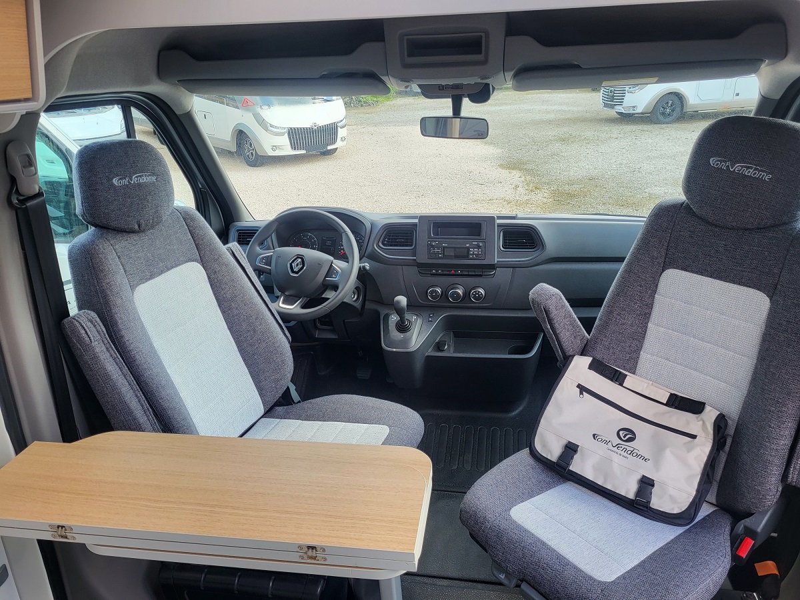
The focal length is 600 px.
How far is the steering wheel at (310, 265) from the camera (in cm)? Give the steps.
Edge pixels: (279, 214), (333, 309)
Physical size ≈ 36.4 cm
Size in pixels = √((333 − 279)² + (309 − 214)²) = 109 px
Depth = focal length × physical size / size in pixels = 600 × 36.4 / 109 = 200.4 cm
